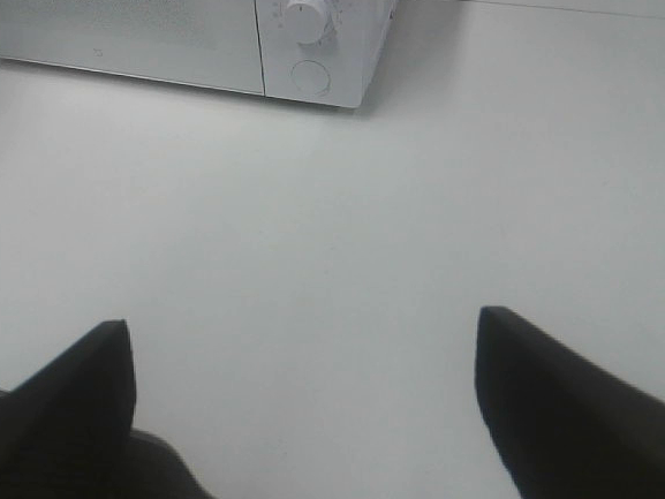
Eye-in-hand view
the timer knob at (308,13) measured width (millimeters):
38
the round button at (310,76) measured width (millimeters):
35
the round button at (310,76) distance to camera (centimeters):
51.8
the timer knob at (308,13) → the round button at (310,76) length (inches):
2.9
